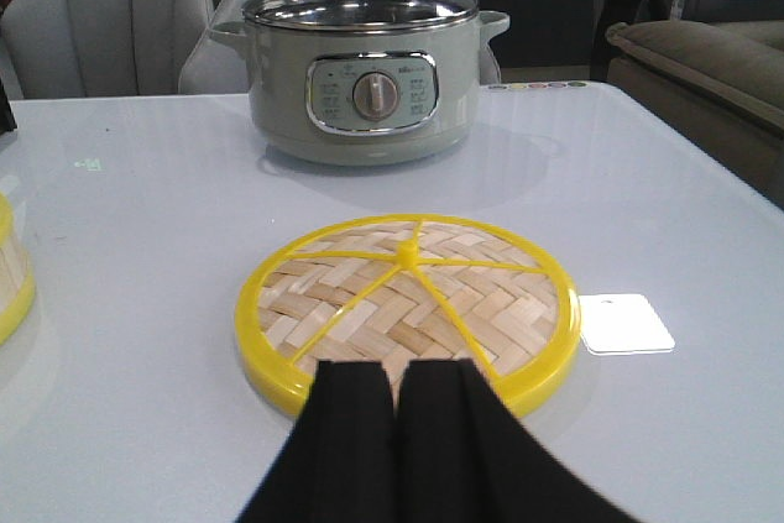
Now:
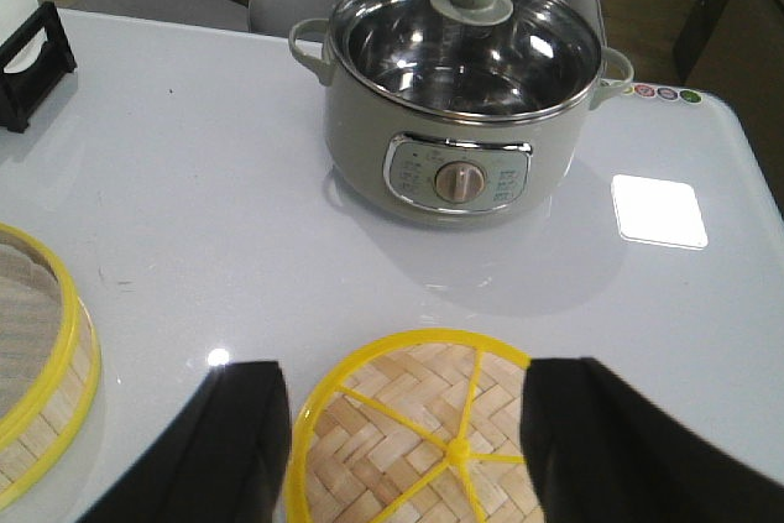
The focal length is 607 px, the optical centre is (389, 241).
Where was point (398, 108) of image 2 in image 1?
[310, 34]
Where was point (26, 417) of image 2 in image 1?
out of view
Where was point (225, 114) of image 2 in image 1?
[160, 136]
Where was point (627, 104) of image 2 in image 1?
[526, 94]
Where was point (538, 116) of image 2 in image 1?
[429, 25]
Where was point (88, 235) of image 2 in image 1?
[24, 215]
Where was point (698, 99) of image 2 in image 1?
[584, 85]
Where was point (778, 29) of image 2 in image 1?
[653, 87]
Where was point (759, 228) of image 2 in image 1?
[662, 140]
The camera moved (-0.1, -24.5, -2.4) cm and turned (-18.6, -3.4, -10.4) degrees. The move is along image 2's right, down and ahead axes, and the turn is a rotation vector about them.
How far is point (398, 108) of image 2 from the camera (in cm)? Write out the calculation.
In image 1: (310, 34)
Lens distortion: small
With the camera's turn undone = (310, 34) rotated by (18.6, 3.4, 10.4) degrees = (401, -231)
Shift in y = -231 - 108 = -339 px
Pixels from centre = -231 - 241 = -472 px
Depth = (focal length × move down - pixels from centre × move ahead) / shift = (607 × (-24.5) - (-472) × (-2.4)) / (-339) = (-14871.5 - 1132.8) / (-339) = -16004.3 / (-339) = 47.2 cm
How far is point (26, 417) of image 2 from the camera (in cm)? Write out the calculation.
In image 1: out of view, so can't triangulate
Depth ≈ 36.7 cm
